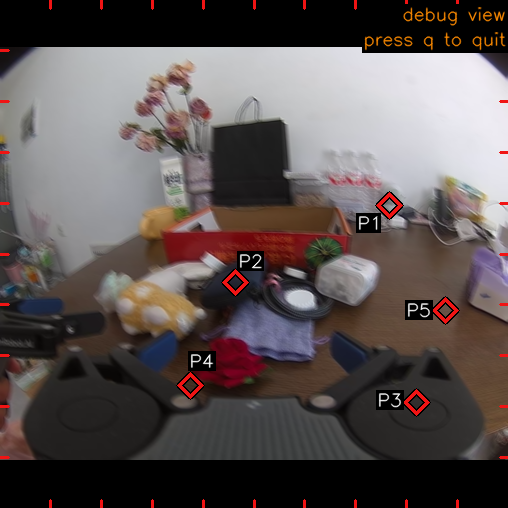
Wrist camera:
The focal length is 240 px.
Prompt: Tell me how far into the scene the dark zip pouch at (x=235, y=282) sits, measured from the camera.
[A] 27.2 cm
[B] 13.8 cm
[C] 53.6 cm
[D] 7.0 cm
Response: [A] 27.2 cm

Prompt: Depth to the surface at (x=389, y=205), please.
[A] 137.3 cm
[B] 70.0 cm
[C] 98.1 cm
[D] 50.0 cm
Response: [B] 70.0 cm

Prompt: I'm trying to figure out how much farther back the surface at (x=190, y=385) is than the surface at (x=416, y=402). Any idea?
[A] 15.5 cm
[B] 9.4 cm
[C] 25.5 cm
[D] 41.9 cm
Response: [A] 15.5 cm

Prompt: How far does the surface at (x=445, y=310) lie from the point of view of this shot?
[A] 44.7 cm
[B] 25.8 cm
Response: [B] 25.8 cm

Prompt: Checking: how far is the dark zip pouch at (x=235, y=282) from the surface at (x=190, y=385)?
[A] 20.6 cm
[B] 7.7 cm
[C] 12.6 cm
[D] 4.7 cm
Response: [C] 12.6 cm

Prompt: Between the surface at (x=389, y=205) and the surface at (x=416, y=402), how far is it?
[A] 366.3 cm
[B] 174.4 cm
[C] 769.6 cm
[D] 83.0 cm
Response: [D] 83.0 cm

